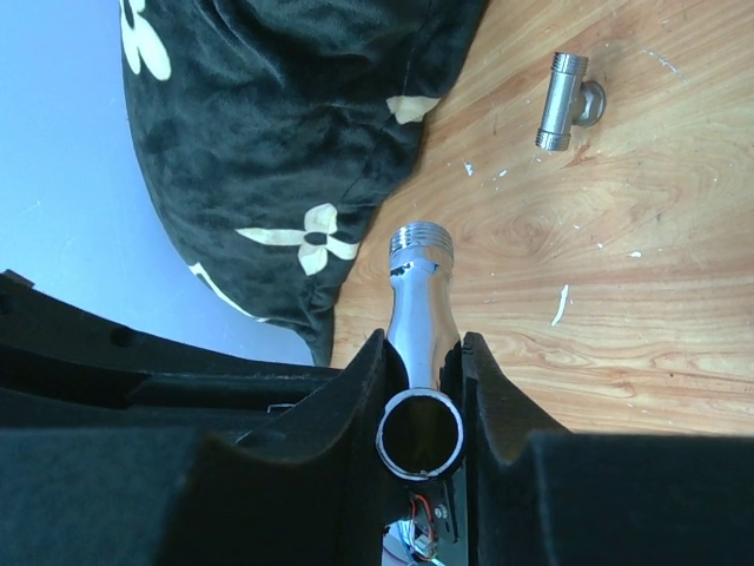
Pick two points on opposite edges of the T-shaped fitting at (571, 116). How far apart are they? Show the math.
Real size: about 5.0 cm
Endpoints: (565, 149), (584, 57)
Size in pixels = sqrt((584 - 565)^2 + (149 - 57)^2) = 94 px
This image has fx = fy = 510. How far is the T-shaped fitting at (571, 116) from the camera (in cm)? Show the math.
Depth = focal length * real size / size in pixels = 510 * 5.0 / 94 = 27.1 cm
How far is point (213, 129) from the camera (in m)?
0.41
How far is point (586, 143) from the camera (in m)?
0.31
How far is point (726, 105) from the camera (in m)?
0.24
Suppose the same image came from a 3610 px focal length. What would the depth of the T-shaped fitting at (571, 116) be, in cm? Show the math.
Depth = focal length * real size / size in pixels = 3610 * 5.0 / 94 = 192.0 cm
